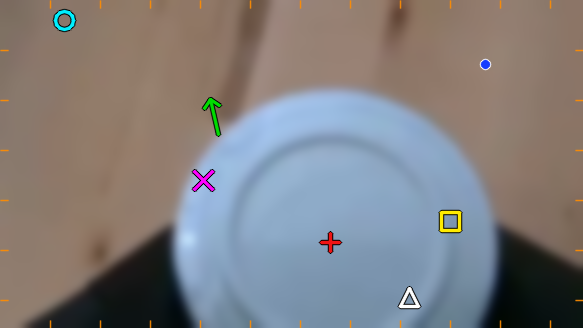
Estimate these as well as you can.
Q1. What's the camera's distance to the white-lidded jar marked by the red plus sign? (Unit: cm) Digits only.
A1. 7.8

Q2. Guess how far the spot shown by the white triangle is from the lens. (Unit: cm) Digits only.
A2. 7.6

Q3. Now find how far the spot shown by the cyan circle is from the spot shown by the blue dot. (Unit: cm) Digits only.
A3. 17.3

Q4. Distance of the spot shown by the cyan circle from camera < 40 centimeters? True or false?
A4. true

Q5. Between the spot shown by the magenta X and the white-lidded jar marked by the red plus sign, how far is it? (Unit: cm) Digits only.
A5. 2.0

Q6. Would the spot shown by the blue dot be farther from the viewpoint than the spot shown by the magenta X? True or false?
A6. true

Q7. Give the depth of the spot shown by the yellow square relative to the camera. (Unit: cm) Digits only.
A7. 7.8

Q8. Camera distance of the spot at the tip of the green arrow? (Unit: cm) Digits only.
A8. 22.0

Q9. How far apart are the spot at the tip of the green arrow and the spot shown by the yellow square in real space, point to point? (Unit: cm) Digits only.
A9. 15.5

